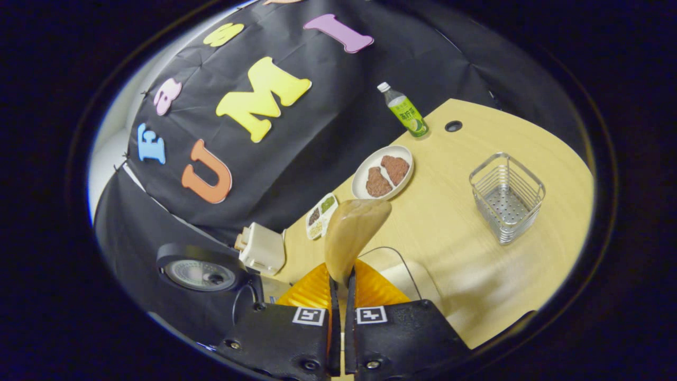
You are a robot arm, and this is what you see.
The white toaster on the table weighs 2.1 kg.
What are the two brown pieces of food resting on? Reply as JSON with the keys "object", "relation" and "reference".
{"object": "two brown pieces of food", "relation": "on", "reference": "white plate"}
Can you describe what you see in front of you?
I see a light wood table holding a bottle with a green label, a plate of brown food, a small divided dish, a white toaster and a metal wire basket. Behind it is a black cloth backdrop with colourful letters on it. My gripper is holding a tan, elongated object.
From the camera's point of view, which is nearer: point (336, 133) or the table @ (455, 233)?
the table @ (455, 233)
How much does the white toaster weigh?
2.1 kg
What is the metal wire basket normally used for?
It is normally used for holding or draining food, such as when frying.
